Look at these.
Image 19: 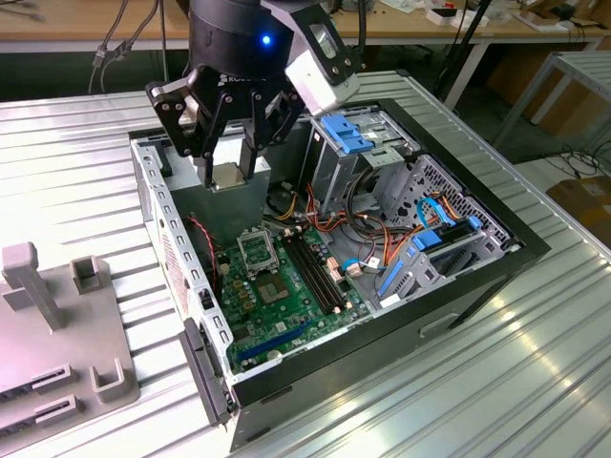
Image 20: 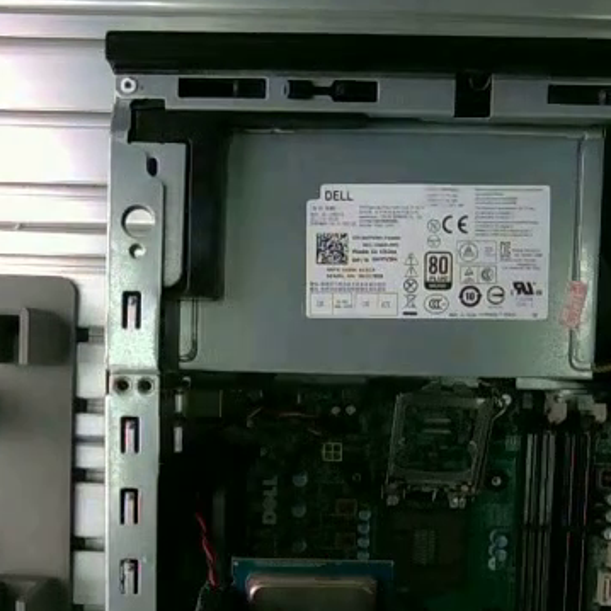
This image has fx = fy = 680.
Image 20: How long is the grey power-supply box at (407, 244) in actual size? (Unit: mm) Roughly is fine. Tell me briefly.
Measured end to end, the grey power-supply box at (407, 244) is approximately 119 mm.
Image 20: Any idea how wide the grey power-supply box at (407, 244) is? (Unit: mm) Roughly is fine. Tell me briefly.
The width across the grey power-supply box at (407, 244) works out to 79 mm.
